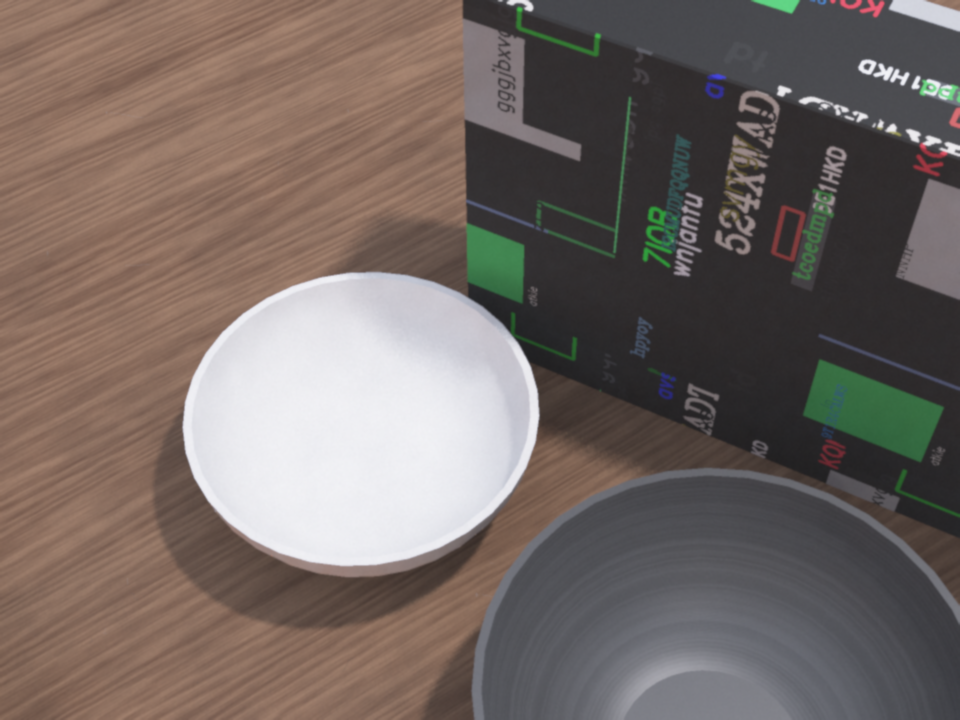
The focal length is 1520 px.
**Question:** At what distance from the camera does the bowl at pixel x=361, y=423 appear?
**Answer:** ~601mm

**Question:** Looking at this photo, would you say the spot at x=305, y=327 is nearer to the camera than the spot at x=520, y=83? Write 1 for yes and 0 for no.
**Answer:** 0

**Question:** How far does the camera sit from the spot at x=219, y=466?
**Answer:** ~567mm

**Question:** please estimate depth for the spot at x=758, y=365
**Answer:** ~553mm

